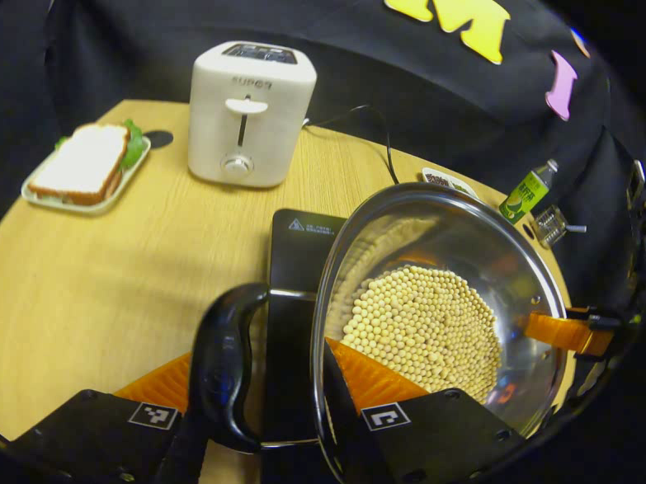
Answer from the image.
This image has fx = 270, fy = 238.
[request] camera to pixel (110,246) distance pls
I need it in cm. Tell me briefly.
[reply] The camera is 17.6cm from pixel (110,246).
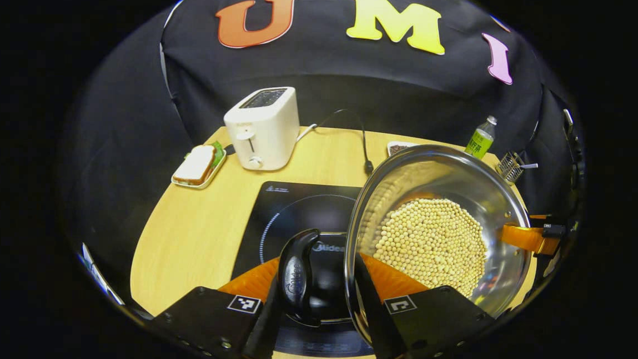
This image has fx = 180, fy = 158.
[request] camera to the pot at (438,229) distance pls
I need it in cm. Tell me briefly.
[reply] The camera is 18.4cm from the pot at (438,229).
